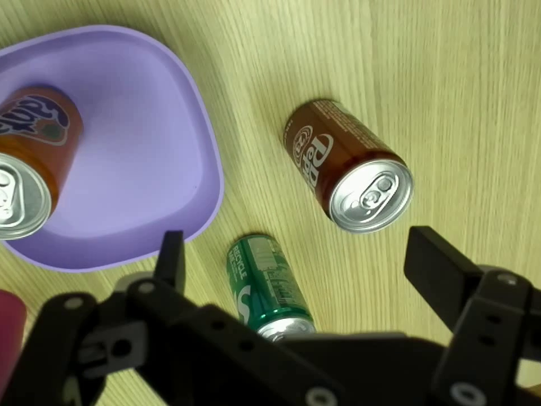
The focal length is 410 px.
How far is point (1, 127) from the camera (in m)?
0.219
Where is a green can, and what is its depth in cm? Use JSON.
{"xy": [265, 276], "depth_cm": 33.8}
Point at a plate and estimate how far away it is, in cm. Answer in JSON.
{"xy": [136, 136], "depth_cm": 31.9}
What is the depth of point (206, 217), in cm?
33.9
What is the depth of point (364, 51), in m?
0.310
